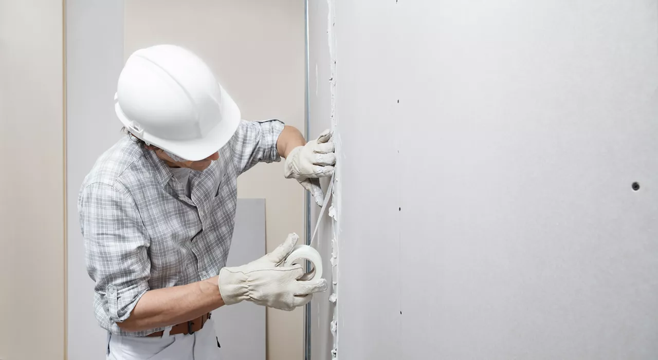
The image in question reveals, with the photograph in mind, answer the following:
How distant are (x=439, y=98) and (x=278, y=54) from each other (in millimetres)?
2252

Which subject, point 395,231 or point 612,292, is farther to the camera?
point 395,231

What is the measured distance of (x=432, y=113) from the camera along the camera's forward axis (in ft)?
2.06

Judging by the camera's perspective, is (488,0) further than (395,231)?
No

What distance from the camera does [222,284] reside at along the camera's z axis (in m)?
1.30

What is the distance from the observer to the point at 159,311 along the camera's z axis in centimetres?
128

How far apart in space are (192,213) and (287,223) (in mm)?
1357

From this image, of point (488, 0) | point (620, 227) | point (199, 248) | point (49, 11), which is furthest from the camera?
point (49, 11)

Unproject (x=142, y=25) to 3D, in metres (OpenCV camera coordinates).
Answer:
(-1.17, -0.97, 2.62)

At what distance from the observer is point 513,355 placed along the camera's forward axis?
48cm

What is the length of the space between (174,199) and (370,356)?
81cm

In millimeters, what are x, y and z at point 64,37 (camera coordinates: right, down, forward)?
(-1708, -918, 2697)

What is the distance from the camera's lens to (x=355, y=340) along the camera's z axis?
1.16 m

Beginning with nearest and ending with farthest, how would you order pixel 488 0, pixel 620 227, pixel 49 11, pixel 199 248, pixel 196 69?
pixel 620 227 → pixel 488 0 → pixel 196 69 → pixel 199 248 → pixel 49 11

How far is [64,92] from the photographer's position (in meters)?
2.72

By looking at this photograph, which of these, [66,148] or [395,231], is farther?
[66,148]

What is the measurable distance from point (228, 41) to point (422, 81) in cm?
228

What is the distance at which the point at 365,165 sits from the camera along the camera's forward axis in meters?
1.00

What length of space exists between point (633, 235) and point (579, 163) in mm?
76

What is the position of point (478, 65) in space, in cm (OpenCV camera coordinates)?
(18, -14, 51)

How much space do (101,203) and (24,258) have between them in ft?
6.60

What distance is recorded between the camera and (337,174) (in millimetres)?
1312

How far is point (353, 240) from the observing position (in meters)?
1.14
